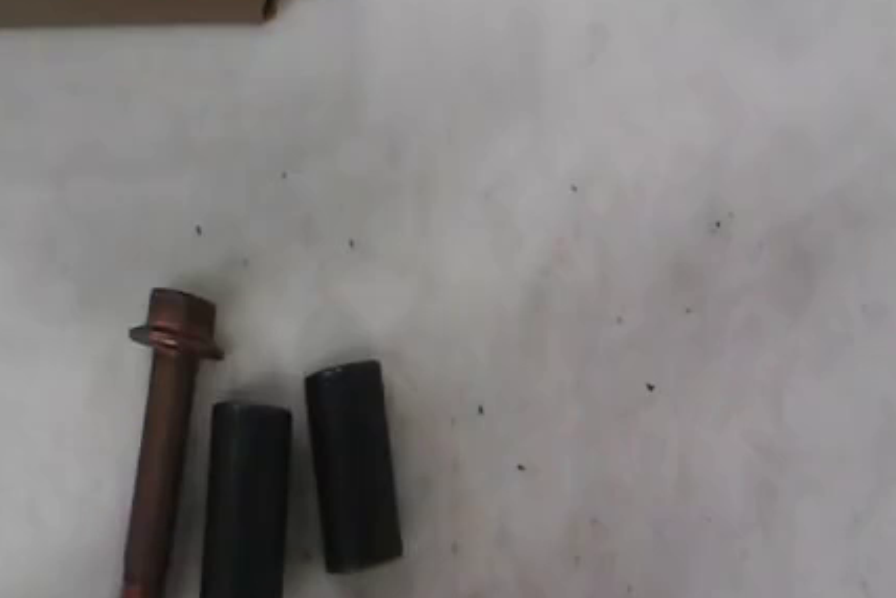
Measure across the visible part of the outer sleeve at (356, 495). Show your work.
Physical span ~ 4.1 cm
Opposite edges: (340, 365), (365, 567)
Span in pixels = sqrt((365 - 340)**2 + (567 - 365)**2) = 204 px
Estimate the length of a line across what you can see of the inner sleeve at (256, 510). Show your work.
Physical span ~ 1.6 cm
Opposite edges: (205, 507), (289, 513)
Span in pixels = sqrt((289 - 205)**2 + (513 - 507)**2) = 84 px
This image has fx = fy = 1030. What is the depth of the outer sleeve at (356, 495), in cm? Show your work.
Distance from the camera = focal length * physical span / span in pixels = 1030 * 4.1 / 204 = 20.7 cm
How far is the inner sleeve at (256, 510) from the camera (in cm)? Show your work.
Distance from the camera = focal length * physical span / span in pixels = 1030 * 1.6 / 84 = 19.6 cm
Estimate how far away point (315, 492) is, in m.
0.21
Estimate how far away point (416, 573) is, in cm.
21.7
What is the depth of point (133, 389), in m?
0.21
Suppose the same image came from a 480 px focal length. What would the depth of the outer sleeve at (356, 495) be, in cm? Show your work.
Distance from the camera = focal length * physical span / span in pixels = 480 * 4.1 / 204 = 9.6 cm
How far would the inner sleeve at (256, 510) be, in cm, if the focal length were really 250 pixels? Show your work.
Distance from the camera = focal length * physical span / span in pixels = 250 * 1.6 / 84 = 4.8 cm
